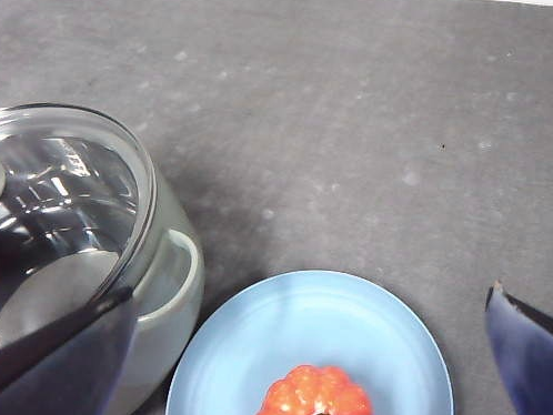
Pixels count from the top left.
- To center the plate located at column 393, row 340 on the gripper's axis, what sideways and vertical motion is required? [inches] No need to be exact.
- right: 2 inches; down: 6 inches
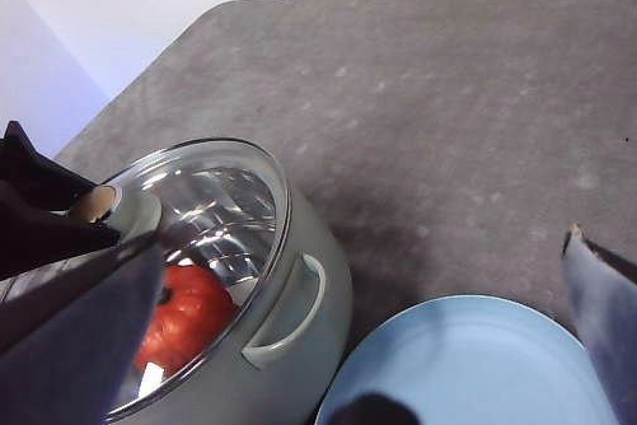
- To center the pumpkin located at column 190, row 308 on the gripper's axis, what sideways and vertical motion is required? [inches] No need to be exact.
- left: 5 inches; down: 8 inches
